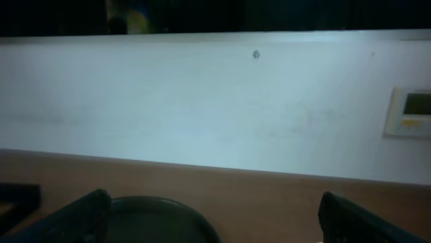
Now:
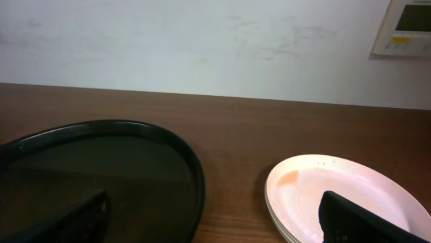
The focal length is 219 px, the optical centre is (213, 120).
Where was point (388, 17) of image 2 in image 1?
[393, 103]
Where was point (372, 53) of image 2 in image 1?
[385, 133]
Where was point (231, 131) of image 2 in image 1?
[252, 210]
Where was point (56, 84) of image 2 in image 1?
[95, 155]
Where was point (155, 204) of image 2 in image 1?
out of view
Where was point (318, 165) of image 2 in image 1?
out of view
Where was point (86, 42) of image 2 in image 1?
[126, 121]
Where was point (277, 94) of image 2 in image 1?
[296, 169]
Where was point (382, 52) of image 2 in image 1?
[394, 133]
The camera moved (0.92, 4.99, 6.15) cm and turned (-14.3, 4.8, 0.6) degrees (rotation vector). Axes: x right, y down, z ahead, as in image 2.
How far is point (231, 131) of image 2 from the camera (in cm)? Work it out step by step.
Match in image 1: (252, 210)
Lens distortion: small
Corrected for the turn = (252, 210) rotated by (14.3, -4.8, -0.6) degrees = (232, 150)
Shift in y = 150 - 131 = 19 px
Pixels from centre = 150 - 120 = 30 px
Depth = (focal length * move down - pixels from centre * move ahead) / shift = (219 * 4.99 - 30 * 6.15) / 19 = (1092.81 - 184.5) / 19 = 908.31 / 19 = 47.8 cm
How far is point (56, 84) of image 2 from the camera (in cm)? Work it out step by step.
Match in image 1: (95, 155)
Lens distortion: small
Corrected for the turn = (95, 155) rotated by (14.3, -4.8, -0.6) degrees = (71, 102)
Shift in y = 102 - 84 = 18 px
Pixels from centre = 102 - 120 = -18 px
Depth = (focal length * move down - pixels from centre * move ahead) / shift = (219 * 4.99 - (-18) * 6.15) / 18 = (1092.81 - (-110.7)) / 18 = 1203.51 / 18 = 66.9 cm
